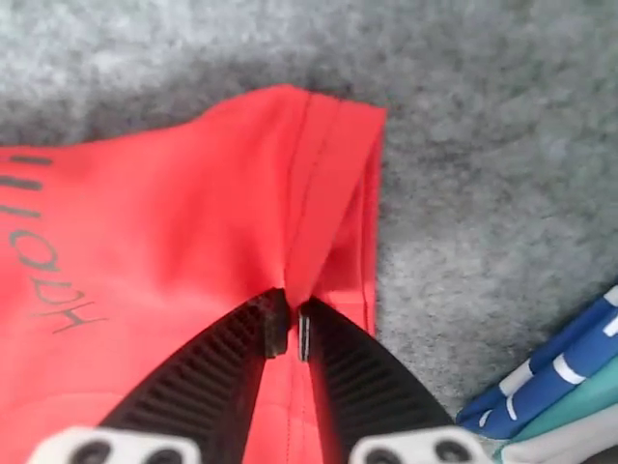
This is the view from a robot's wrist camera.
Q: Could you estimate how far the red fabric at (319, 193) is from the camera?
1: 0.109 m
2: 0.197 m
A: 1
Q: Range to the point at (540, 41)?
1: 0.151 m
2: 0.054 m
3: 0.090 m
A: 3
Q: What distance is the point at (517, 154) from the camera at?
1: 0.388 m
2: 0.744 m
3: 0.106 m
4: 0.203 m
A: 3
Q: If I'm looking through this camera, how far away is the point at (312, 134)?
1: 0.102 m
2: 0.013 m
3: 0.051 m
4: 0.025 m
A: 1
